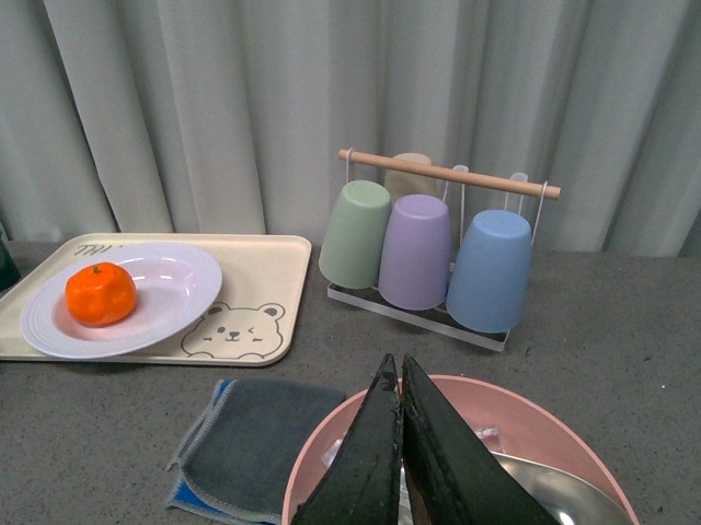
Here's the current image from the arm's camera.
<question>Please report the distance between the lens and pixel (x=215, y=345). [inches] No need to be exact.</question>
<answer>20 inches.</answer>
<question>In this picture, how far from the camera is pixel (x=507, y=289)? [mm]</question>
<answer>412 millimetres.</answer>
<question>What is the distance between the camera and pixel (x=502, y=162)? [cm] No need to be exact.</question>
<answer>63 centimetres.</answer>
